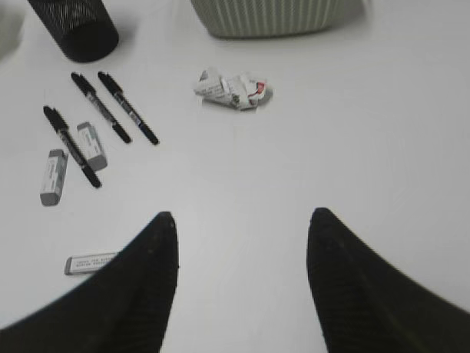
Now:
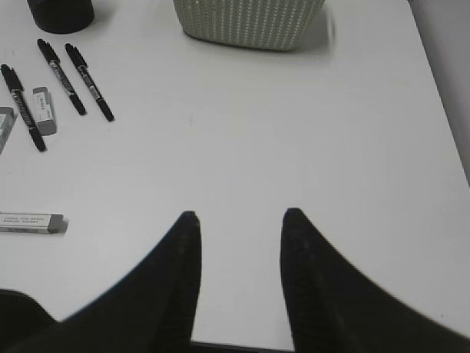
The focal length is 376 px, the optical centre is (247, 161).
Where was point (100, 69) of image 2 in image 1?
[134, 93]
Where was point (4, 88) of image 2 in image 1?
[51, 130]
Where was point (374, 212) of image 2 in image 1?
[448, 197]
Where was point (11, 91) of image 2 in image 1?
[58, 131]
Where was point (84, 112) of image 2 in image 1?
[129, 140]
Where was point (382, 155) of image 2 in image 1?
[446, 130]
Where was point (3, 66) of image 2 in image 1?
[45, 108]
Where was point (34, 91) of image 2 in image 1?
[79, 128]
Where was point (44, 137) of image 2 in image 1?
[96, 172]
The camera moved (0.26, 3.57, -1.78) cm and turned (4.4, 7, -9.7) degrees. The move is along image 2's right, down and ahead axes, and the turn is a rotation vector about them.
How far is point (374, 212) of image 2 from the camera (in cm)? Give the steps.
In image 1: (448, 197)
Lens distortion: small
Without the rotation = (448, 197) rotated by (-4.4, -7, 9.7) degrees = (384, 252)
Shift in y = 252 - 212 = 40 px
Pixels from centre = 252 - 161 = 91 px
Depth = (focal length * move down - pixels from centre * move ahead) / shift = (376 * 3.57 - 91 * (-1.78)) / 40 = (1342.32 - (-161.98)) / 40 = 1504.3 / 40 = 37.6 cm
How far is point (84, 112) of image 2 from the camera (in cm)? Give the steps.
In image 1: (129, 140)
Lens distortion: small
Without the rotation = (129, 140) rotated by (-4.4, -7, 9.7) degrees = (80, 144)
Shift in y = 144 - 112 = 32 px
Pixels from centre = 144 - 161 = -17 px
Depth = (focal length * move down - pixels from centre * move ahead) / shift = (376 * 3.57 - (-17) * (-1.78)) / 32 = (1342.32 - 30.26) / 32 = 1312.06 / 32 = 41.0 cm
